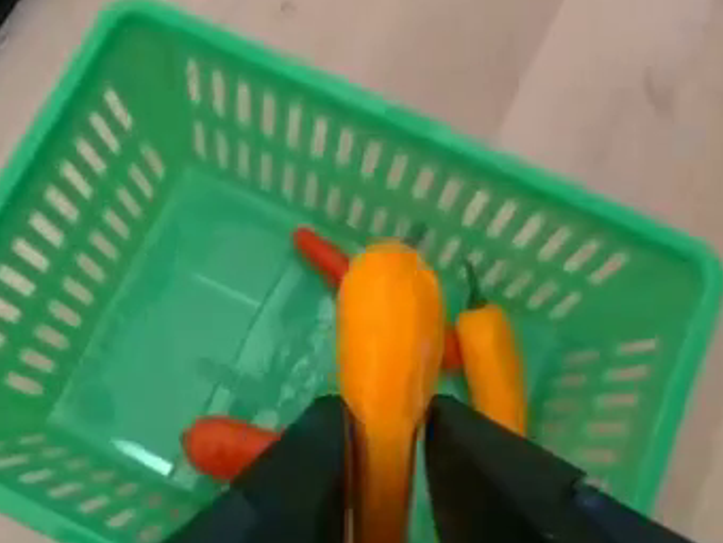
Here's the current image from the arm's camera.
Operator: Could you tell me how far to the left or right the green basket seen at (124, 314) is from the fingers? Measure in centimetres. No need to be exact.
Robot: 7 centimetres to the left
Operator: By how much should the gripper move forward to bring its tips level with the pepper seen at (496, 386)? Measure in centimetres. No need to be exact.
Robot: 7 centimetres
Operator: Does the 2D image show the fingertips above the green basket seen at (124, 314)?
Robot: No
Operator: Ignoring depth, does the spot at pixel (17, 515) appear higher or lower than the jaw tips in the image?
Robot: Lower
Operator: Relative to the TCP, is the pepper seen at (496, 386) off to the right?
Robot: Yes
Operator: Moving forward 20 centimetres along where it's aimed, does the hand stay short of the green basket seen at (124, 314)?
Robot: No
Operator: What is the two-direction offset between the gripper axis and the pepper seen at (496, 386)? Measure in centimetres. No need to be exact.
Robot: 4 centimetres to the right, then 2 centimetres down
